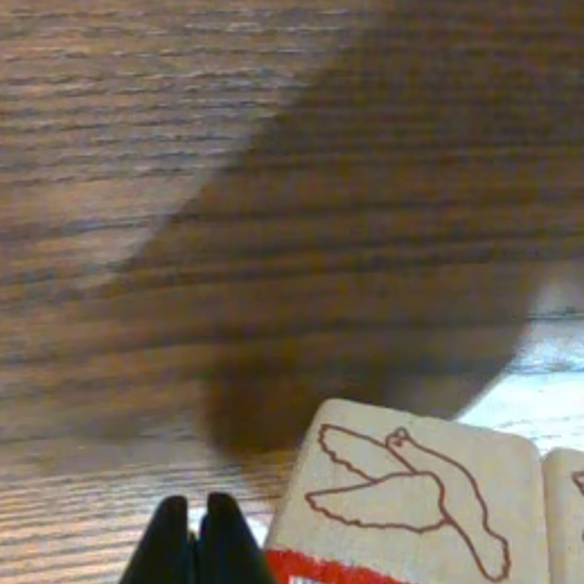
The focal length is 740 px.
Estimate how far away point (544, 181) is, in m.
0.102
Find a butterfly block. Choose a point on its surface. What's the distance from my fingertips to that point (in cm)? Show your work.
Where the fingertips would meet: at (200, 534), depth ≈ 9.5 cm
Butterfly block: at (409, 531), depth ≈ 8.5 cm
Forward = object depth − fingertip depth = 8.5 − 9.5 = -1.0 cm
Right of the fingertips ≈ 2.4 cm
Down from the fingertips ≈ -0.4 cm
Distance = √(forward² + right² + down²) = √((-1.0)² + 2.4² + (-0.4)²) = 2.6 cm
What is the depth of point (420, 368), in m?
0.109
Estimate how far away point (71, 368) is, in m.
0.095
